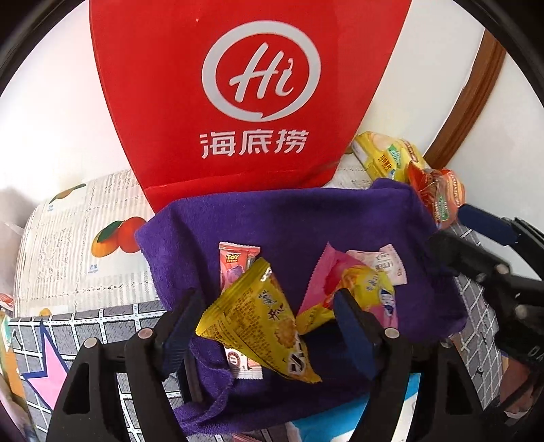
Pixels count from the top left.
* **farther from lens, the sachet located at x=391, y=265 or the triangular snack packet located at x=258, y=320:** the sachet
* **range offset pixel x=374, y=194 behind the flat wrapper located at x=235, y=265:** 59 millimeters
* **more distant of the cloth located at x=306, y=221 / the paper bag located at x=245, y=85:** the cloth
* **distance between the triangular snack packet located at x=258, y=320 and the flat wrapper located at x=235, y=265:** 75 millimeters
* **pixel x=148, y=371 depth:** 51 millimeters
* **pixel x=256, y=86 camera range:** 119 millimeters
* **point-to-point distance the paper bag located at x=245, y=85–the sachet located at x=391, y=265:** 225 millimeters
